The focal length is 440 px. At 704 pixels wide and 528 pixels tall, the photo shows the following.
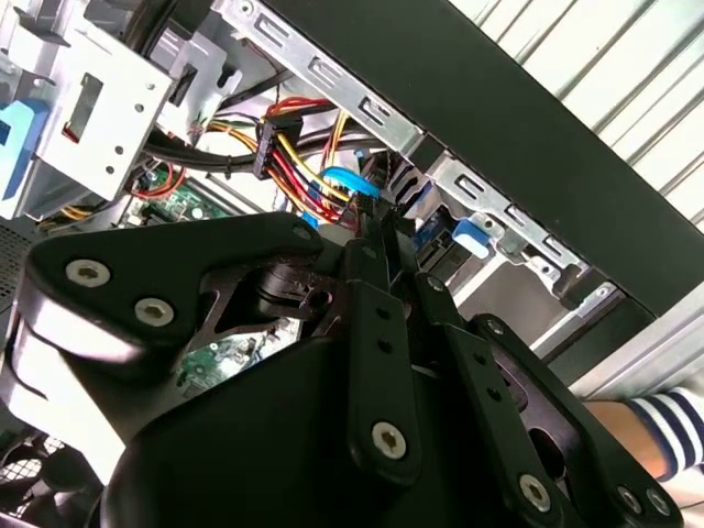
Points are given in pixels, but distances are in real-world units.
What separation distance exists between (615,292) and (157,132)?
24.1 centimetres

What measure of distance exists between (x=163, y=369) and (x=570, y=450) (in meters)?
0.085

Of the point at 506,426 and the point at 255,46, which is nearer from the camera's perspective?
the point at 506,426

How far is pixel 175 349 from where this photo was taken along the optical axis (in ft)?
0.224

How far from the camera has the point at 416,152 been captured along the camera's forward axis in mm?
167

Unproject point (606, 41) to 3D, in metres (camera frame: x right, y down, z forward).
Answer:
(0.176, -0.152, 0.296)

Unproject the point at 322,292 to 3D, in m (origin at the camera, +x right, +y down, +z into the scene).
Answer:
(-0.007, 0.008, 0.114)

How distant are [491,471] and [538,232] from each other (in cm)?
13.1

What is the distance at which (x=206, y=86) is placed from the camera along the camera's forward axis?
263mm

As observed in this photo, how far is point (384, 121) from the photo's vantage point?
0.530 ft

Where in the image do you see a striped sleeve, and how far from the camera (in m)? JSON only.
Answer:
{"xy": [670, 425], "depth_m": 0.424}

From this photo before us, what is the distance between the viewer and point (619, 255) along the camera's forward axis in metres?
0.177

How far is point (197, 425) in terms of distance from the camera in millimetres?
61

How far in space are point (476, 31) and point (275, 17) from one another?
68 millimetres

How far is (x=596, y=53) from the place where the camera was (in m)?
0.300

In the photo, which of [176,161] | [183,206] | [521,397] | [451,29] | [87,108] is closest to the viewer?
[521,397]

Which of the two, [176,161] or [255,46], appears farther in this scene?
[255,46]

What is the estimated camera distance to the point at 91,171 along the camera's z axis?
7.11 inches
